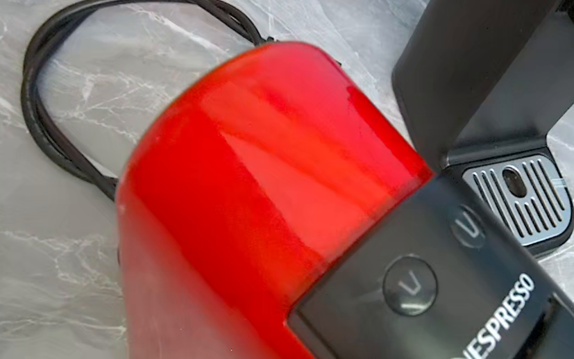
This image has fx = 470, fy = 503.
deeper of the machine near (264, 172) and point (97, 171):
point (97, 171)
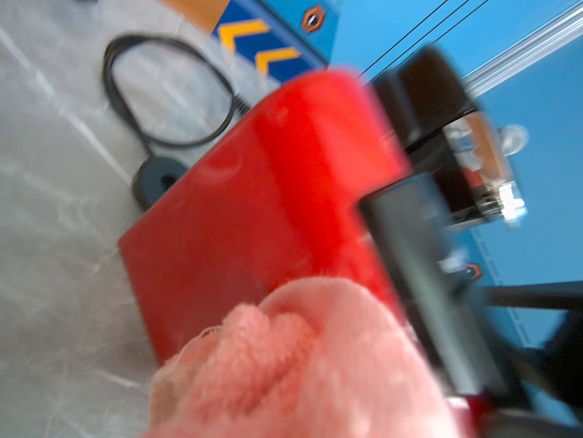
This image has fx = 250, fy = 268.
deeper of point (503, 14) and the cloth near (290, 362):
point (503, 14)
